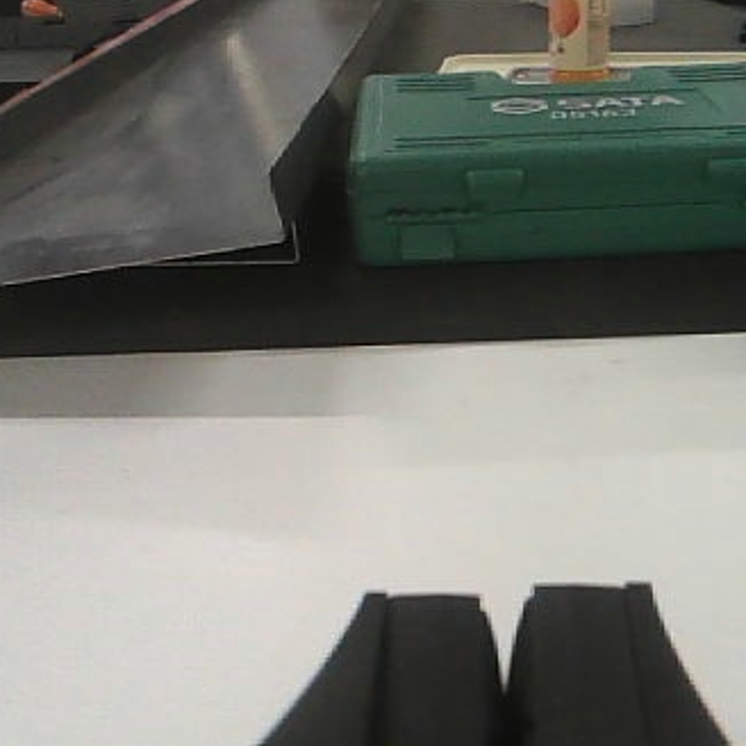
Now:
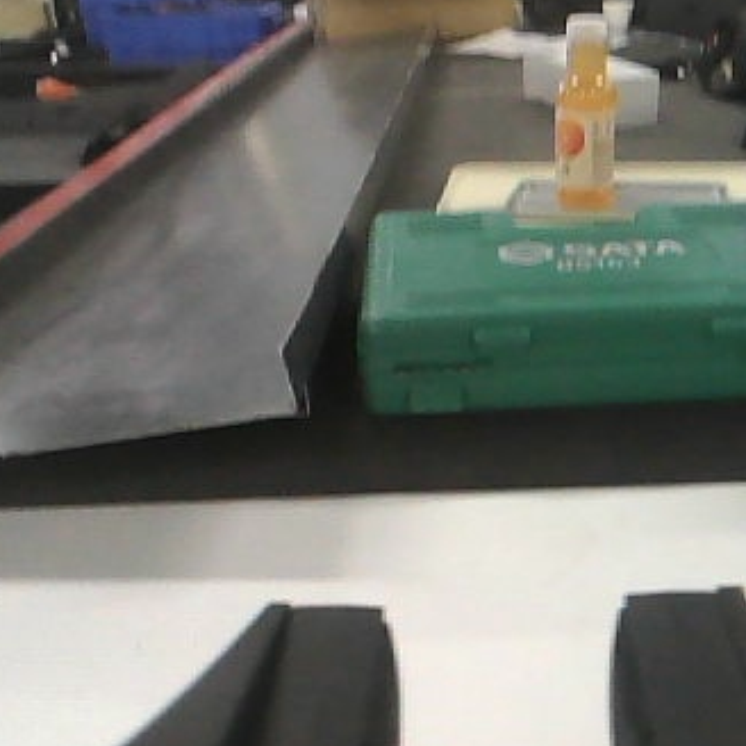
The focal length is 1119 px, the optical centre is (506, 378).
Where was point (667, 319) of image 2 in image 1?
[662, 162]
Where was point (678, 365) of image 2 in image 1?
[674, 211]
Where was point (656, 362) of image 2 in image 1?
[651, 208]
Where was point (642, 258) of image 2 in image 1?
[638, 108]
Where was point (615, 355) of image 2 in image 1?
[609, 201]
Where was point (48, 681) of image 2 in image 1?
[35, 501]
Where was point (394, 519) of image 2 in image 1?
[385, 363]
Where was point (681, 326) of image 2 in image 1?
[676, 169]
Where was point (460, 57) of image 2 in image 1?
out of view
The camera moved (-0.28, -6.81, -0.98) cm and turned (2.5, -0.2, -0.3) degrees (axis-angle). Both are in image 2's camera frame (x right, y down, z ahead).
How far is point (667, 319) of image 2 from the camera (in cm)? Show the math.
Same point in image 1: (662, 162)
Lens distortion: small
Without the rotation = (662, 162) rotated by (-2.5, 0.2, 0.3) degrees = (666, 213)
Parallax in y = 213 - 319 = -106 px
Pixels from centre = 213 - 378 = -165 px
Depth = (focal length * move down - pixels from centre * move ahead) / parallax = (1119 * (-6.81) - (-165) * (-0.98)) / (-106) = (-7620.39 - 161.7) / (-106) = -7782.09 / (-106) = 73.4 cm
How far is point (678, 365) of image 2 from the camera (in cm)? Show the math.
Same point in image 1: (674, 211)
Lens distortion: small
Without the rotation = (674, 211) rotated by (-2.5, 0.2, 0.3) degrees = (678, 261)
Parallax in y = 261 - 365 = -104 px
Pixels from centre = 261 - 378 = -117 px
Depth = (focal length * move down - pixels from centre * move ahead) / parallax = (1119 * (-6.81) - (-117) * (-0.98)) / (-104) = (-7620.39 - 114.66) / (-104) = -7735.05 / (-104) = 74.4 cm
